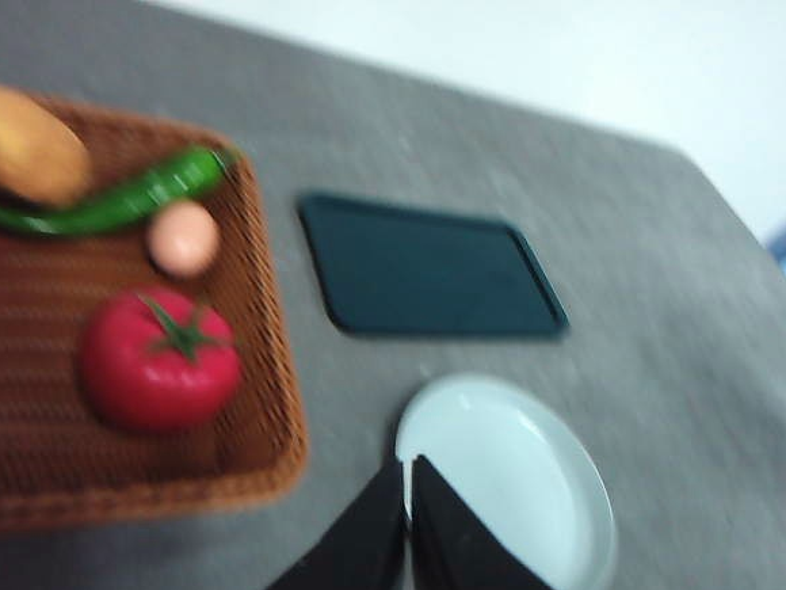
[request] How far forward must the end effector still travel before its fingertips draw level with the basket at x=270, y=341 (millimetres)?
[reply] 240
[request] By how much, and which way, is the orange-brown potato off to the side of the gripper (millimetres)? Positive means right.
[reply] -215
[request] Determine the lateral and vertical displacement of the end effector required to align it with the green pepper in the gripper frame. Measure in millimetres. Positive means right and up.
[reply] [-192, +4]
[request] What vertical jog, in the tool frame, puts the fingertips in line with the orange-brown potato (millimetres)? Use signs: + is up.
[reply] +46
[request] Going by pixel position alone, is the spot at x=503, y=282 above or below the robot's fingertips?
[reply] above
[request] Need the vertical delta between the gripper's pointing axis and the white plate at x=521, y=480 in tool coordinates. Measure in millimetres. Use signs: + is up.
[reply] -210
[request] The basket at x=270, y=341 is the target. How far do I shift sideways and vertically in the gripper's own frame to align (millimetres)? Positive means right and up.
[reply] [-85, -68]
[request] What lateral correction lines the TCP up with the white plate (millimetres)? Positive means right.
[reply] +86
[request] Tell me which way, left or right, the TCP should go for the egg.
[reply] left
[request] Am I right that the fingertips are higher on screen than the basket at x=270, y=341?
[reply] no
